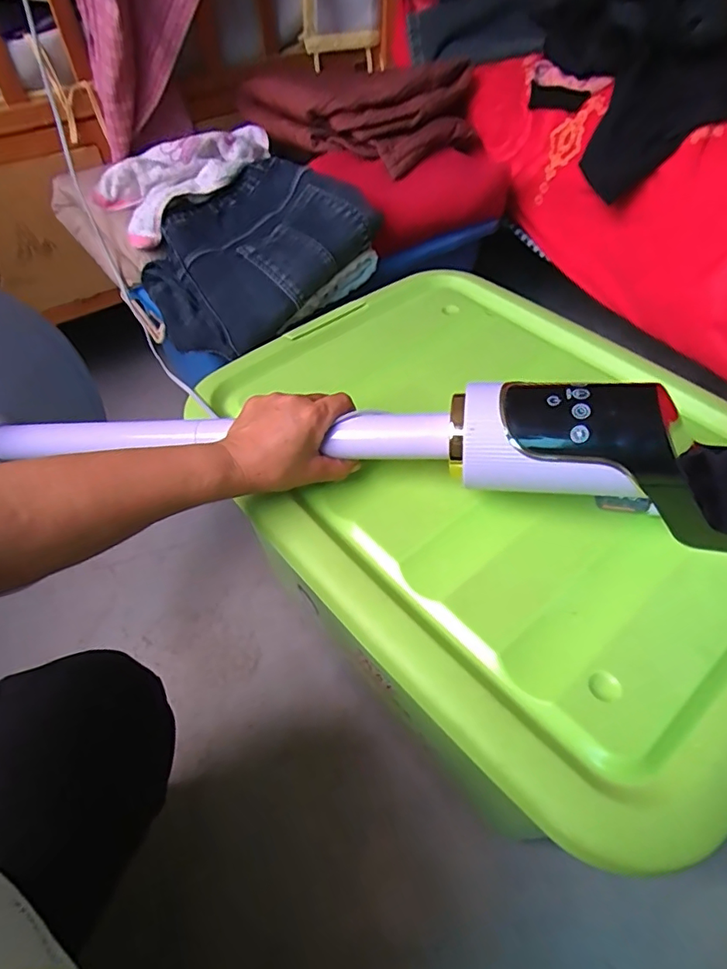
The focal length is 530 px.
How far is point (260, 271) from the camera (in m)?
0.643
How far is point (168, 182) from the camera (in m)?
0.725
